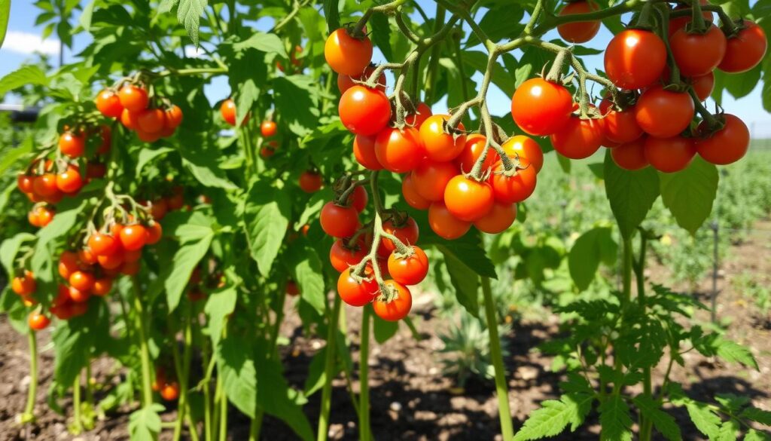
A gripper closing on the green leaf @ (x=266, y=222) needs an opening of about 42 millimeters.
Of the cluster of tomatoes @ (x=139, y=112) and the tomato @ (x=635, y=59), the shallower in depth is the tomato.
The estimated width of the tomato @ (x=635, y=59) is 33 millimeters.
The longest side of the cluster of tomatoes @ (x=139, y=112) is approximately 86 millimeters.
